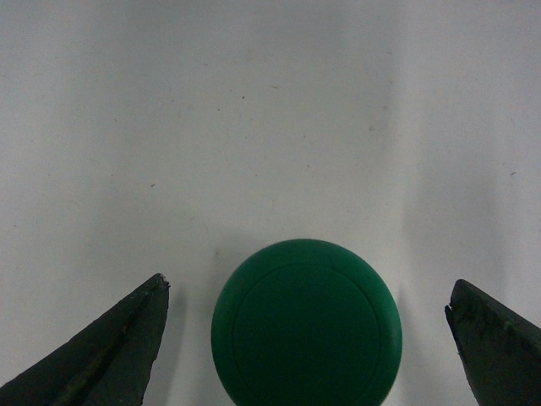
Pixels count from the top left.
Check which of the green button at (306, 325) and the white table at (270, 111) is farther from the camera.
the white table
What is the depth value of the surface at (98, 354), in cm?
6.8cm
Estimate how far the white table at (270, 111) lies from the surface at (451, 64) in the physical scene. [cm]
9.4cm
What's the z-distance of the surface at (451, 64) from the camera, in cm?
16.9cm
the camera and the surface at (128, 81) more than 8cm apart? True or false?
true
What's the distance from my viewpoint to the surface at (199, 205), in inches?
6.0in
